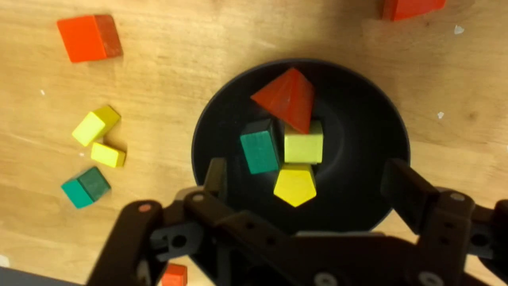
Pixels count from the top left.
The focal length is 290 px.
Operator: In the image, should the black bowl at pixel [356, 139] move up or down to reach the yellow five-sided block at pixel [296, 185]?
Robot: Down.
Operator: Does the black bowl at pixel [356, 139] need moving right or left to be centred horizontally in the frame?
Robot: Left.
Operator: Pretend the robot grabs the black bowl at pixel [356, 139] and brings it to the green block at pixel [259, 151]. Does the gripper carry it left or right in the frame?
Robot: Left.
